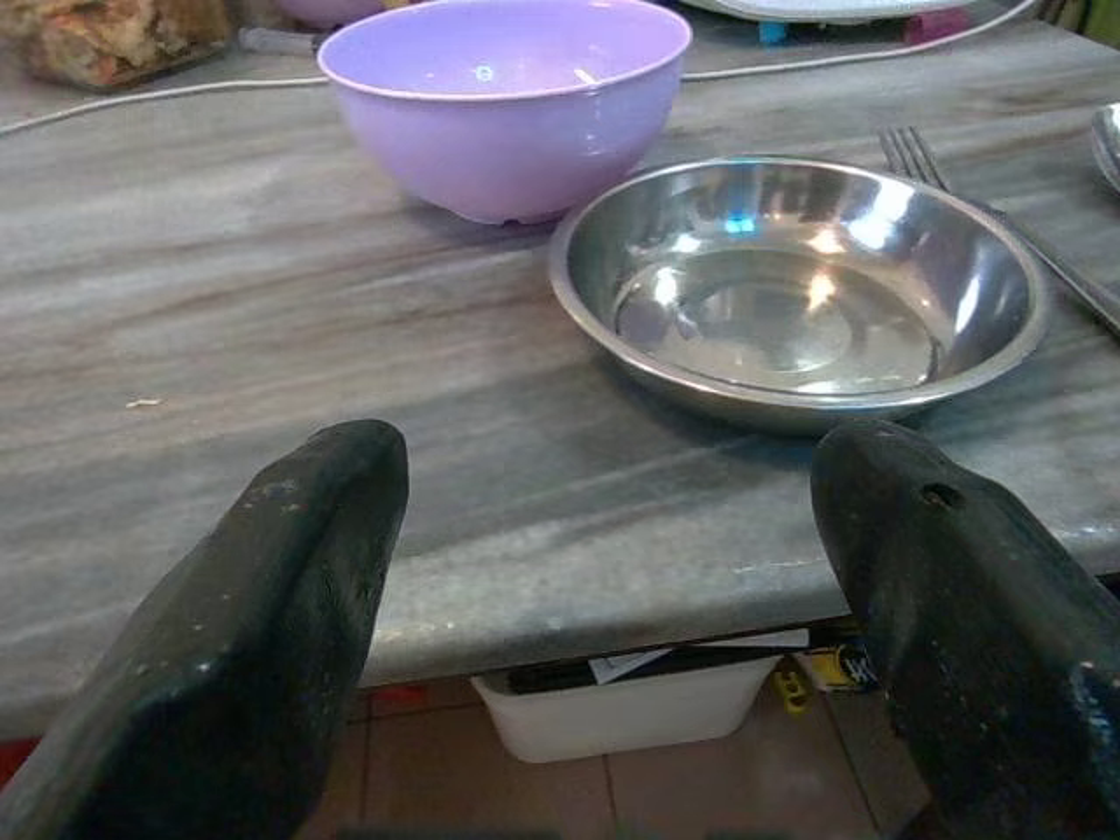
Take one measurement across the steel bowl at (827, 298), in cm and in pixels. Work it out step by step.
Real size ≈ 13.5 cm
Edges: (548, 259), (1046, 330)
Size in the image = √((1046 - 548)² + (330 - 259)²) = 503 px
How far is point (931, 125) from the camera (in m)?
0.35
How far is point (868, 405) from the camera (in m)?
0.16
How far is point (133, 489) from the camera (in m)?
0.19
